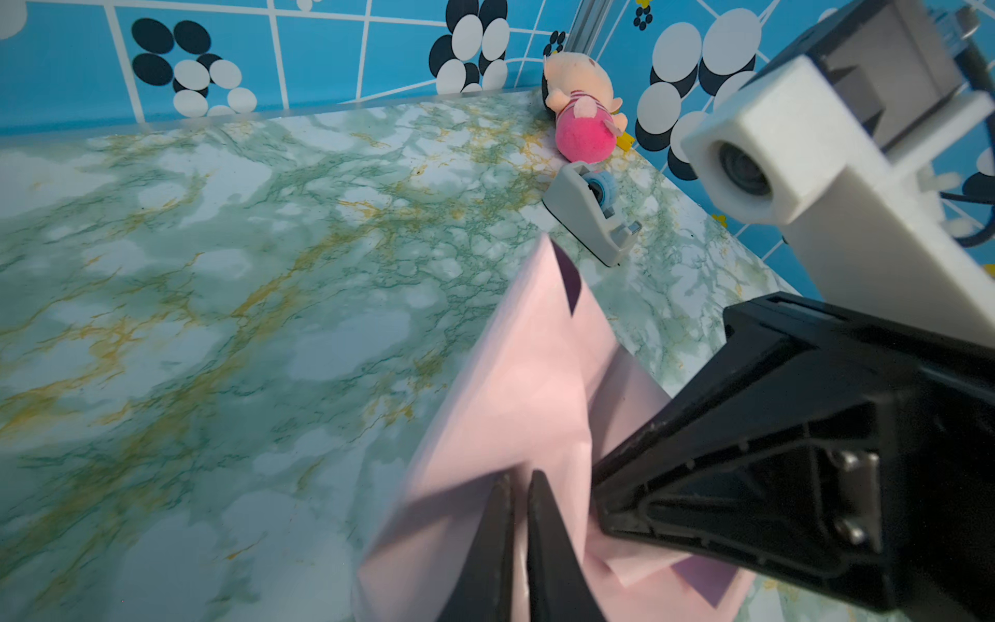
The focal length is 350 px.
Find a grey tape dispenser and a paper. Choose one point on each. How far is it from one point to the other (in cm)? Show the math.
Grey tape dispenser: pixel (593, 216), depth ≈ 38.5 cm
Paper: pixel (516, 350), depth ≈ 8.4 cm
Difference in the image plane ≈ 12.0 cm
Depth difference = 38.5 - 8.4 = 30.1 cm
Straight-line distance = √(difference in the image plane² + depth difference²) = √(12.0² + 30.1²) = 32.4 cm
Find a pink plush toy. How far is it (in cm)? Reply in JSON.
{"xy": [583, 124], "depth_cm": 45.3}
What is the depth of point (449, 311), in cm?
29.1
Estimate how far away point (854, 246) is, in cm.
9.4
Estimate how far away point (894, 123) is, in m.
0.079
